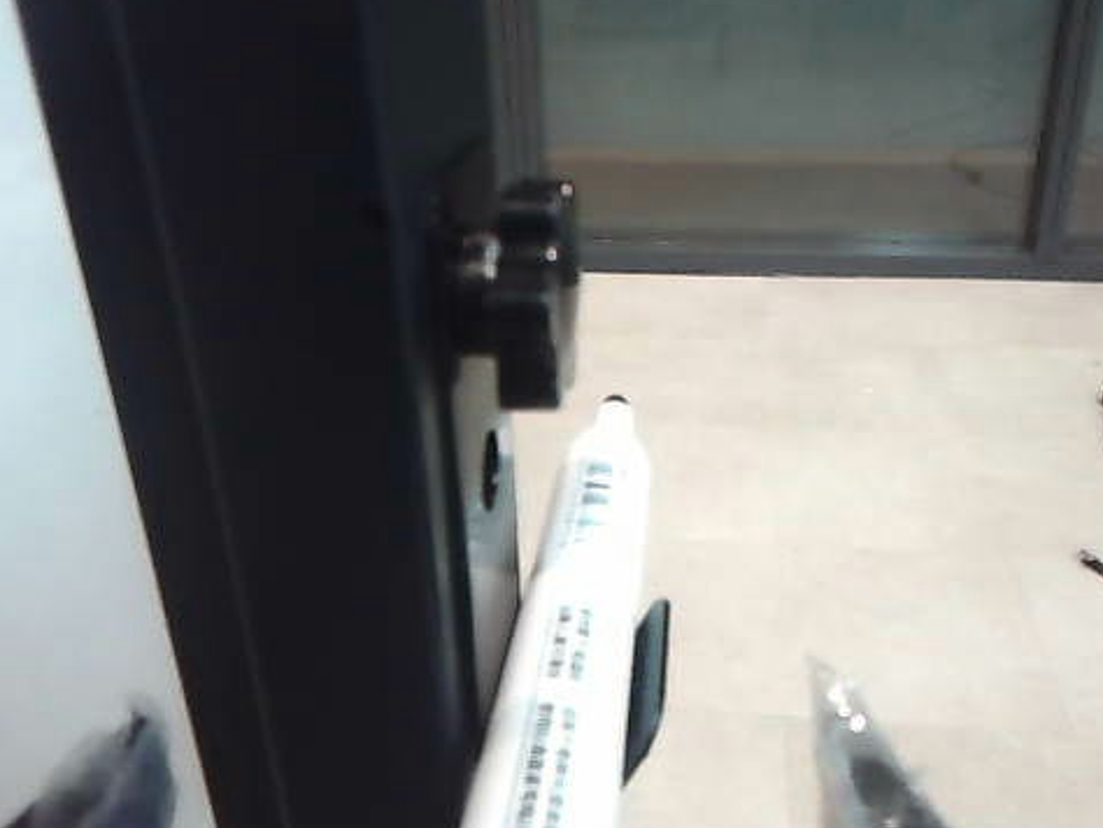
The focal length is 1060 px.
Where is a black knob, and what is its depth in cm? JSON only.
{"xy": [520, 268], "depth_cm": 9.8}
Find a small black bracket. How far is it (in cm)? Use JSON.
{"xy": [650, 647], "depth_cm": 13.0}
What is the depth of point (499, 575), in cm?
12.6
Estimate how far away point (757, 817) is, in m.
1.058
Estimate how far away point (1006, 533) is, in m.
1.459
